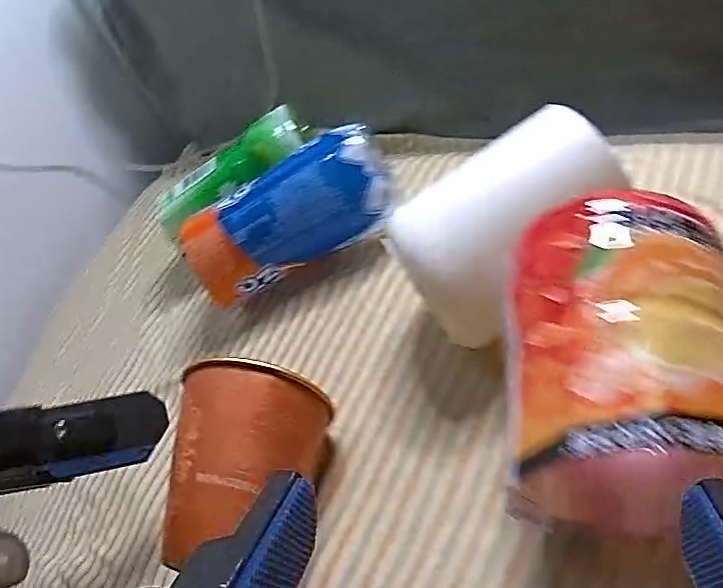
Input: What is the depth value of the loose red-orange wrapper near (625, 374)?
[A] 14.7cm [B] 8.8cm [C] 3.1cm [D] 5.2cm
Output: A
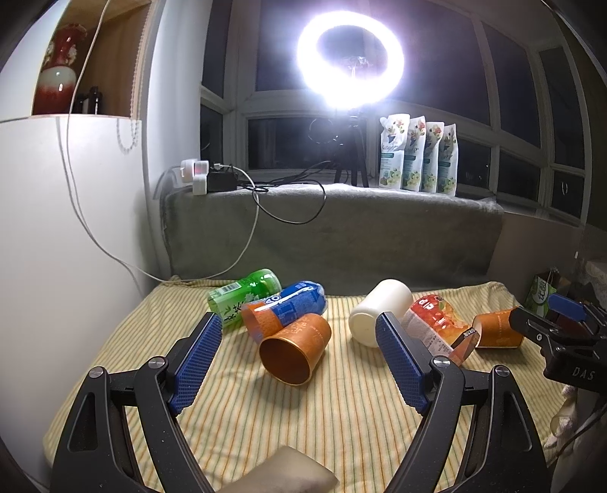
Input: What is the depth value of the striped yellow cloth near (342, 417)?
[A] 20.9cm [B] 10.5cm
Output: A
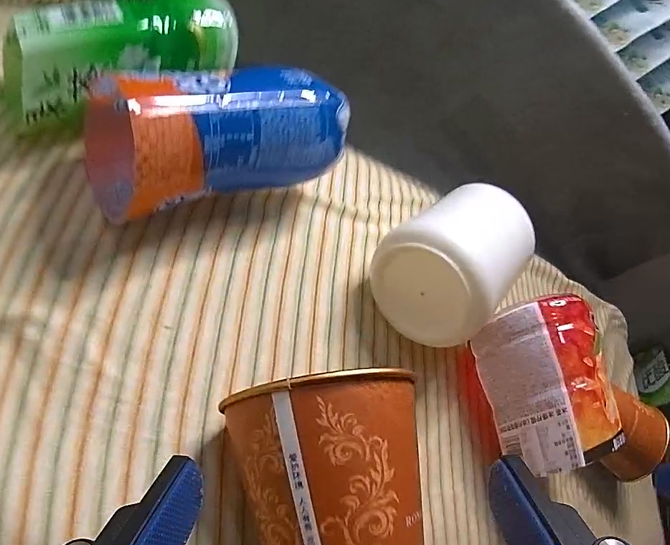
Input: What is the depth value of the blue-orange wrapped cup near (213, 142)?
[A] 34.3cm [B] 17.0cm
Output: B
